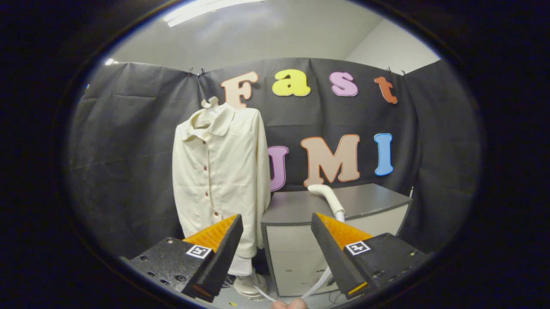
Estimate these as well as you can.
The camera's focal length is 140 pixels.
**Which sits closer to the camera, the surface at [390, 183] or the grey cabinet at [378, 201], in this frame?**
the grey cabinet at [378, 201]

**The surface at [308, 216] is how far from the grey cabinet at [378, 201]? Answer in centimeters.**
25.4 centimetres

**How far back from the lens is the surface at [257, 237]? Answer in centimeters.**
42.9 centimetres

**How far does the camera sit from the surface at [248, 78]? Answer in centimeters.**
76.1 centimetres

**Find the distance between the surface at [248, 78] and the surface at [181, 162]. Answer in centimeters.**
72.1 centimetres

